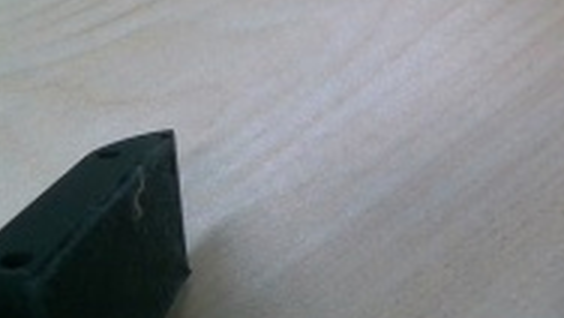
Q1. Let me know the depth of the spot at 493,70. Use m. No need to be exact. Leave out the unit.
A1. 0.11

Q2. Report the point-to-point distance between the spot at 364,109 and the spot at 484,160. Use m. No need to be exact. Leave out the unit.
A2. 0.02

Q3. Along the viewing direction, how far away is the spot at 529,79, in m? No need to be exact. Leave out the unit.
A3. 0.11

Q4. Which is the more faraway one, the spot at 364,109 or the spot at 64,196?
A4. spot at 364,109

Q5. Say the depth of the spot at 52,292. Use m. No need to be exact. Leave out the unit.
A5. 0.07

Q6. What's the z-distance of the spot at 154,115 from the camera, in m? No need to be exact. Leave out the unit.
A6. 0.12

